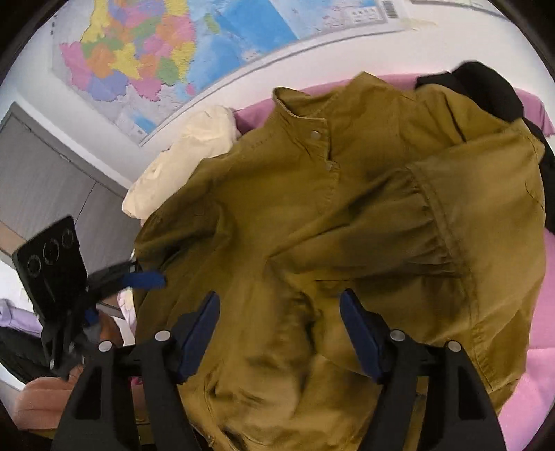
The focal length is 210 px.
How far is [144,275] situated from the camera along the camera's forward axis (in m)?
0.199

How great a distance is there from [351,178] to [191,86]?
44.0cm

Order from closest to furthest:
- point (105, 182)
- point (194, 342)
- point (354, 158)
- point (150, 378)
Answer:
point (150, 378) < point (194, 342) < point (354, 158) < point (105, 182)

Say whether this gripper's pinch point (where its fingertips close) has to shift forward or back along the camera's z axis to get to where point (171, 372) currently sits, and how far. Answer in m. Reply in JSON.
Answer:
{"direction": "back", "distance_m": 0.073}

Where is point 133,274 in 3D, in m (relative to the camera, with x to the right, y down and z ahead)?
(-0.161, 0.039, 0.195)

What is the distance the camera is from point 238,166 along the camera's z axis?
277mm

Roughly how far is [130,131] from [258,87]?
24.68 inches

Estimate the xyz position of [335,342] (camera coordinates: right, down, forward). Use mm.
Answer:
(48, 87, 161)

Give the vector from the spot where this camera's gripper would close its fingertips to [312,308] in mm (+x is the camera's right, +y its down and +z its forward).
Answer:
(30, 28, 64)

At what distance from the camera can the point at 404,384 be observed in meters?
0.046

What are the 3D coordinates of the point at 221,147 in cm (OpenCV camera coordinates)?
(-10.7, -17.0, 36.2)

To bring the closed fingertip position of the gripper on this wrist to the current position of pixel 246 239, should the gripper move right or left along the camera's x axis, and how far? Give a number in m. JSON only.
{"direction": "left", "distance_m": 0.045}

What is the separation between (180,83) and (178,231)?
383 mm

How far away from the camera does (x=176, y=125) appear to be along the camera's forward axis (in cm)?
54.3

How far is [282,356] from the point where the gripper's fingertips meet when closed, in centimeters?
8.2

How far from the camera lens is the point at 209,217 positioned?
1.039 feet

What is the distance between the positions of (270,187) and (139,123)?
66.2cm

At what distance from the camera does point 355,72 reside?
0.252 m

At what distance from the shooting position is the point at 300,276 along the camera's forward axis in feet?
0.682

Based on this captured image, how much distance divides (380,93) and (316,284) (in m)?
0.230

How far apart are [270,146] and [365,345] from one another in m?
0.262

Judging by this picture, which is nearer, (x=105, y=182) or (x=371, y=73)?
(x=371, y=73)

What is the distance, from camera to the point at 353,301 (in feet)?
0.316

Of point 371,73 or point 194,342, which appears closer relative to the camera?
point 194,342

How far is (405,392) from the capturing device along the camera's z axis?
4.3cm

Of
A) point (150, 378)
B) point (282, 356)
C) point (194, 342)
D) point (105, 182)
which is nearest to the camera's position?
point (150, 378)
